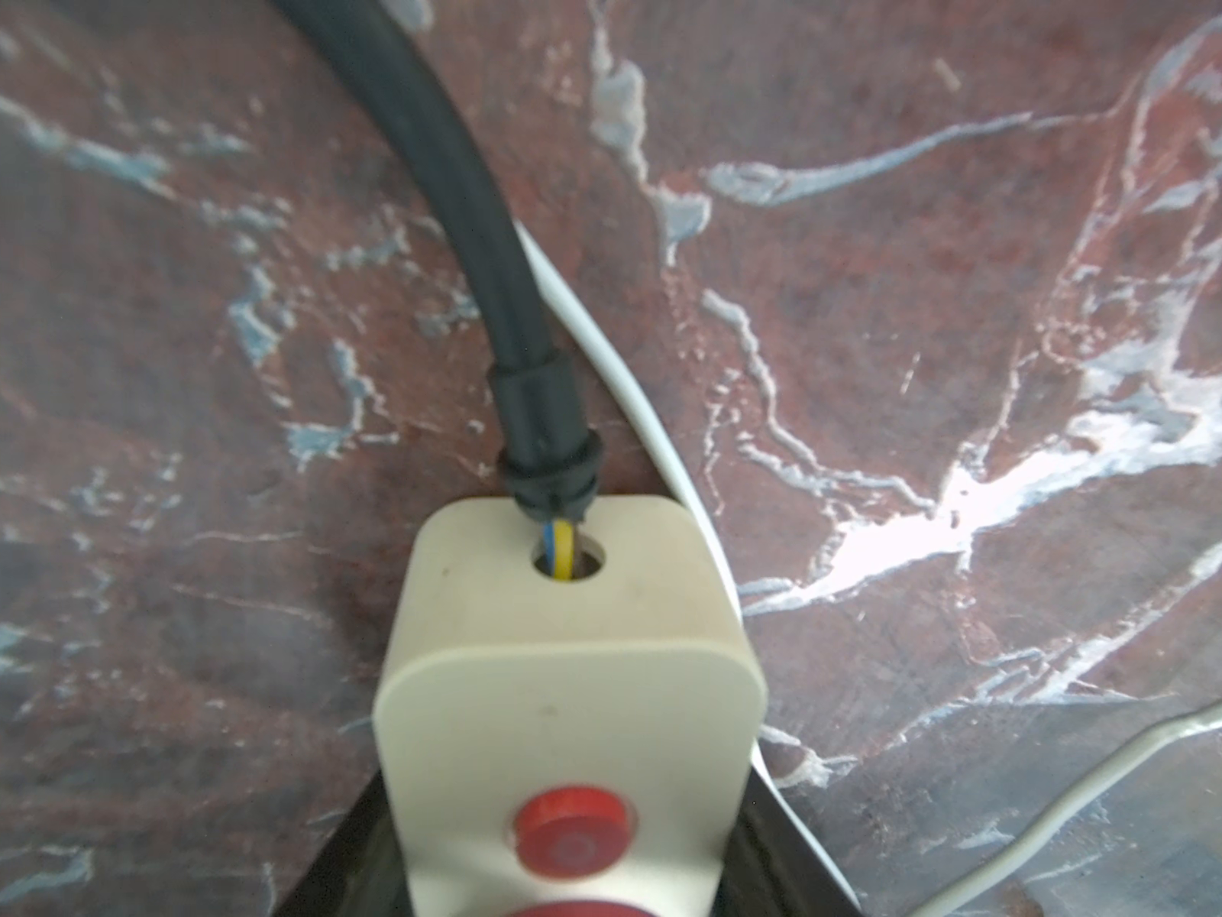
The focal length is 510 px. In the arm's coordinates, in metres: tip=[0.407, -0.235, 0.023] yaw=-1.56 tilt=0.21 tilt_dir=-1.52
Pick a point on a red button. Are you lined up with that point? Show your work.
Red button: at (570, 829)
Going straight down, the gripper lands at: (562, 747)
Gap right in the picture ≈ -0.004 m
Gap up in the picture ≈ 0.018 m, ignoring height (the point only appears below the landing spot because of the viewpoint)
Picture right, in the arm's axes = (cos(yaw), sin(yaw)) = (cos(-1.56), sin(-1.56)) = (0.011, -1.000)
Picture up, in the arm's axes = (-sin(yaw), cos(yaw)) = (1.000, 0.011)
Move = gap right * picture right + gap up * picture up = -0.004 * (0.011, -1.000) + 0.018 * (1.000, 0.011) = (0.018, 0.004) m
New position = tip + move = (0.407, -0.235) + (0.018, 0.004) = (0.425, -0.231) m
Length of the move = sqrt(0.018^2 + 0.004^2) = 0.018 m
Lined up (within 0.02 m)? 0.018 < 0.02, so yes
